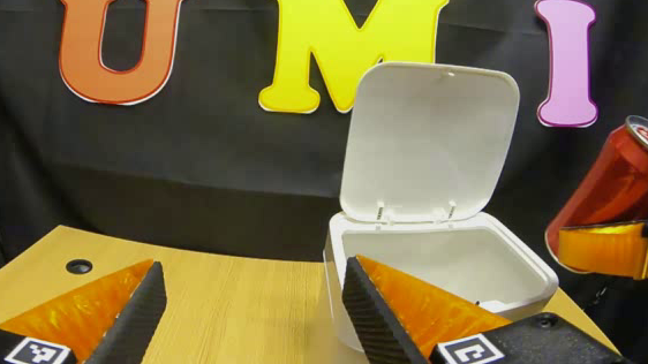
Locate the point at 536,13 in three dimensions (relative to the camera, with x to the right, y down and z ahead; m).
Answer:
(0.444, -0.341, 0.573)

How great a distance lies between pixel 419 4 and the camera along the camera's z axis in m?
0.563

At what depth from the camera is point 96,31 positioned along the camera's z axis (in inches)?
20.25

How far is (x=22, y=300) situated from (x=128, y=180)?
0.329 meters

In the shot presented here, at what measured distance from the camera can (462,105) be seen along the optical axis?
330mm

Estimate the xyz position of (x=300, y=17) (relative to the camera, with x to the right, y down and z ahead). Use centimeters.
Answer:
(-3.2, -30.6, 55.3)

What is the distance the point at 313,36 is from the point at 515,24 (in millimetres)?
407

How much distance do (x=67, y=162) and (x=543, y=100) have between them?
3.114 ft

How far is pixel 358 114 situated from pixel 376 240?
148 millimetres

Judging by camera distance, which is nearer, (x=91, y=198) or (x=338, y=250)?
(x=338, y=250)

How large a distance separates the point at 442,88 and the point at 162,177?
1.692ft

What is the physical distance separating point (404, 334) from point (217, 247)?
0.643 metres

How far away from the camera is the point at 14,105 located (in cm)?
52.7

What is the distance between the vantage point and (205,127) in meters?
0.602

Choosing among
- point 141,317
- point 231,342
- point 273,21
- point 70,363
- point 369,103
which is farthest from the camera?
point 273,21

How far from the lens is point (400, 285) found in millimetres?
134

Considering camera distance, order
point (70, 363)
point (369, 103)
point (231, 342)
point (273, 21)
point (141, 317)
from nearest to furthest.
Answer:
point (70, 363)
point (141, 317)
point (369, 103)
point (231, 342)
point (273, 21)

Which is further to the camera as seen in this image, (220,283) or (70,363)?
(220,283)

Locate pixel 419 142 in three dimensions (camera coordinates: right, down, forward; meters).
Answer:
(0.093, -0.041, 0.349)

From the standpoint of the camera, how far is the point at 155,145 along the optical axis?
60.2 cm

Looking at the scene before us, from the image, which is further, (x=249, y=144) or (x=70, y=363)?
(x=249, y=144)

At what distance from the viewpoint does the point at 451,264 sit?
1.319 feet

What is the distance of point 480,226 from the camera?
37.9 centimetres
